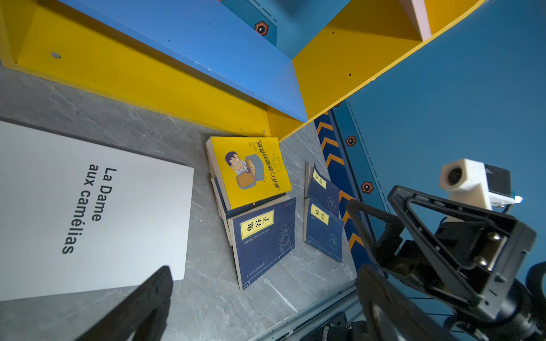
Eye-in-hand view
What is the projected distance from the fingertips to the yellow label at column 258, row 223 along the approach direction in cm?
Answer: 24.9
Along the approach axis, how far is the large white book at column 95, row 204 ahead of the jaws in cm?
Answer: 14.3
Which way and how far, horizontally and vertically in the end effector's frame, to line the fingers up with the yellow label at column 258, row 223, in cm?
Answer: left by 1.1; down by 19.0
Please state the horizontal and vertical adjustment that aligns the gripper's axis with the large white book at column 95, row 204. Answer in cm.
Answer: left by 21.8; down by 6.4
